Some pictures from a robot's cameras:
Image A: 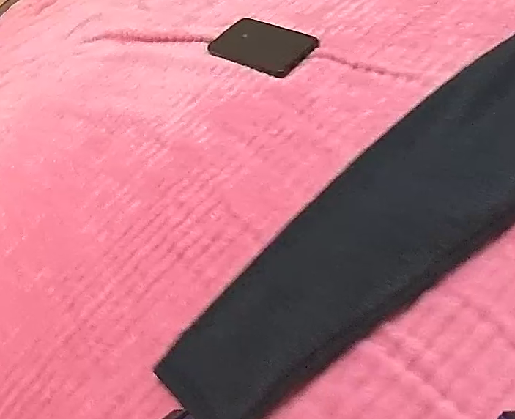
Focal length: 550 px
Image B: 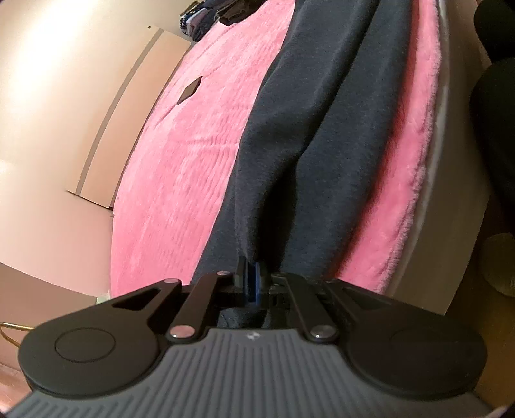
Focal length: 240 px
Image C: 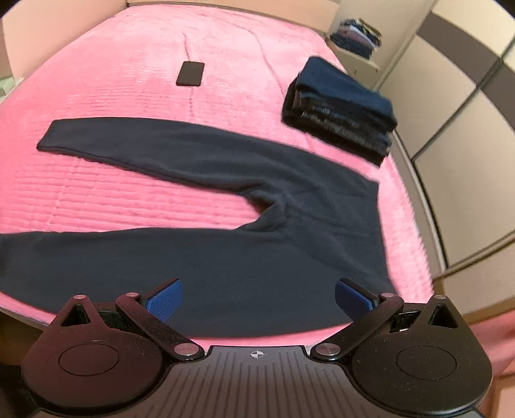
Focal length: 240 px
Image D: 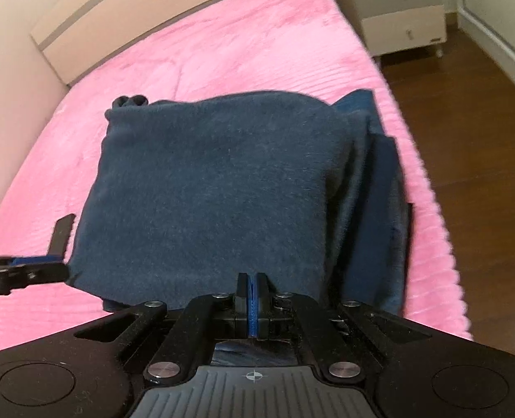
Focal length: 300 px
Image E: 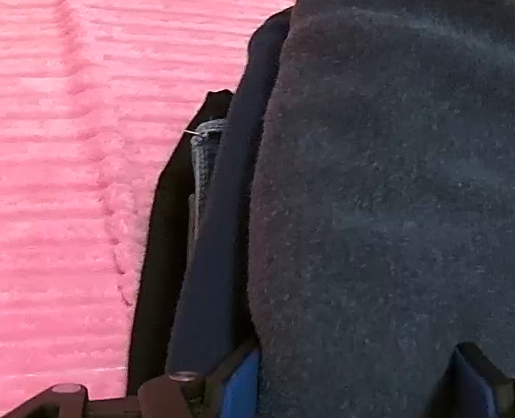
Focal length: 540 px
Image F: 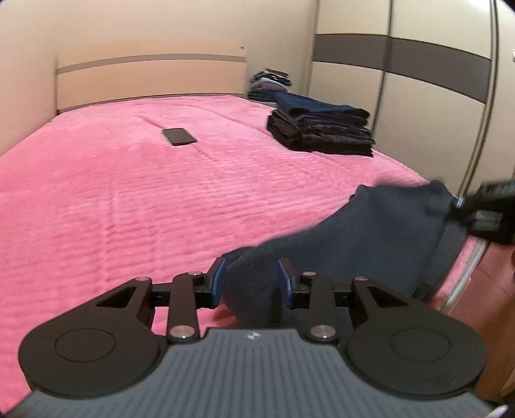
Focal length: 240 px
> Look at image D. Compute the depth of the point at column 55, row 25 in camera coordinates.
1131 mm.
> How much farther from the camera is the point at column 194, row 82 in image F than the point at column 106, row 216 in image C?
1058 mm.
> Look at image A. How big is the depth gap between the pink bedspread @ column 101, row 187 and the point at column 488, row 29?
94 mm.
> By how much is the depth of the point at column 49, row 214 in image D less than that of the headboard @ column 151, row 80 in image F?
609 mm.
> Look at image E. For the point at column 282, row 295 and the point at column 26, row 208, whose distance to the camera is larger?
The point at column 26, row 208.
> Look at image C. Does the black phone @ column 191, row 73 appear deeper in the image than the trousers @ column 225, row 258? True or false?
True.
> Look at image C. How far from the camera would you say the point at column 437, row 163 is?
1263 mm.
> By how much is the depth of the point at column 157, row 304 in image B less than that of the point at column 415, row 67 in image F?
1083 mm.
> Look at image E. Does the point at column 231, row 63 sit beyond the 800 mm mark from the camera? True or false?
False.
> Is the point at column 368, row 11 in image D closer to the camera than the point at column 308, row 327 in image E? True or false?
False.
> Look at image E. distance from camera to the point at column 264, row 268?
129 mm.
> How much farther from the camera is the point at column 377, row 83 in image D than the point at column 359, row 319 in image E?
354 mm.
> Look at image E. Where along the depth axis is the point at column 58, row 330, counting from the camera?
255 mm.
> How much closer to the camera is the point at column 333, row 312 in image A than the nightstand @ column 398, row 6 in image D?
597 mm.
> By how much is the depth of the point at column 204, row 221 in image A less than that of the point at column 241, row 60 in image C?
231 mm.
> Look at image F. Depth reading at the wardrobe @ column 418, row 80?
1176 mm.
